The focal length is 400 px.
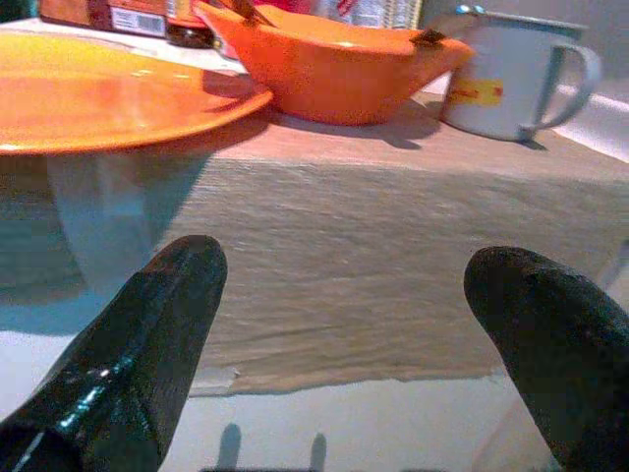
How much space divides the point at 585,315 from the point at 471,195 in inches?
6.96

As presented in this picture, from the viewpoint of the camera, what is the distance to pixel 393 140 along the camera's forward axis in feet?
0.83

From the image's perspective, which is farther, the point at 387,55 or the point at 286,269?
the point at 286,269

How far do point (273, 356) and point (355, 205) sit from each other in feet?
0.45

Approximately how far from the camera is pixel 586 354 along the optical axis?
0.06 m

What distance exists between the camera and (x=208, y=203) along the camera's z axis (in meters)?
0.20

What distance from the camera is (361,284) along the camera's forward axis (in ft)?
0.85

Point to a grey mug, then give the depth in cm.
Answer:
(507, 73), 27.2 cm

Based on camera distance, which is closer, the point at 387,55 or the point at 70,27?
the point at 387,55

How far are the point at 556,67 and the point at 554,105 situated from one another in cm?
2.6

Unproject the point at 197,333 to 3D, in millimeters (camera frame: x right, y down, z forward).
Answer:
(-24, 21, 79)

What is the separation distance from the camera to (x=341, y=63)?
0.21 metres

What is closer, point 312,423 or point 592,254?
point 592,254

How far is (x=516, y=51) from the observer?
265mm

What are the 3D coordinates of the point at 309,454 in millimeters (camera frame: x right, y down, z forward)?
(-6, 220, 389)

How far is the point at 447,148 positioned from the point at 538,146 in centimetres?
8.9

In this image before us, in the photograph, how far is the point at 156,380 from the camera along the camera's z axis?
2.49 inches

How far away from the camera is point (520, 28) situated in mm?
259
